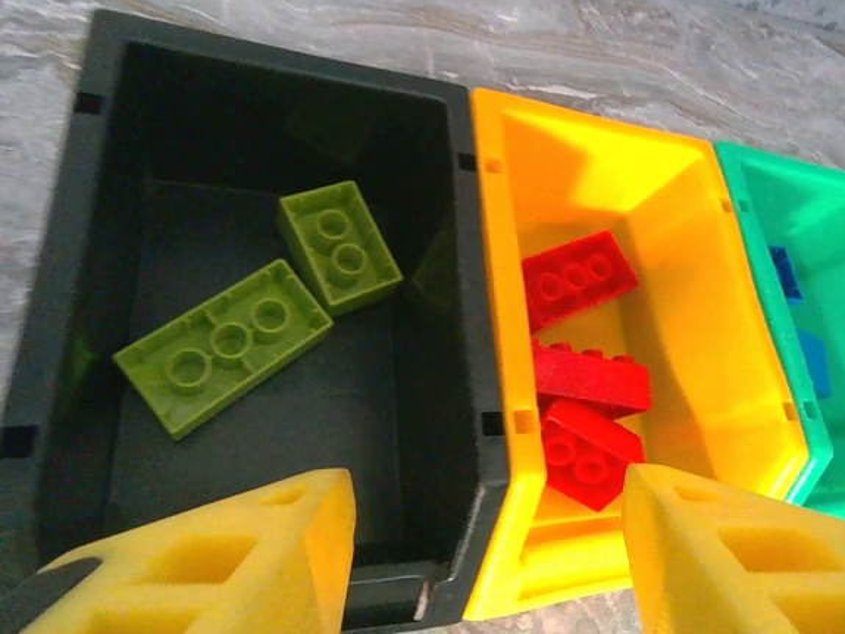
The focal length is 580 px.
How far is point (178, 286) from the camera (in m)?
0.219
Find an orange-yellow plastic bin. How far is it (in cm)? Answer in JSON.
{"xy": [566, 174], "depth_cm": 25.4}
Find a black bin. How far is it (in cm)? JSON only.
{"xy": [197, 125], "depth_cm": 20.2}
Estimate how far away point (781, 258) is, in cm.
30.5
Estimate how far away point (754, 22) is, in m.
0.485
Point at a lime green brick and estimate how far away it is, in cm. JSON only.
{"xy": [194, 365], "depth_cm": 19.6}
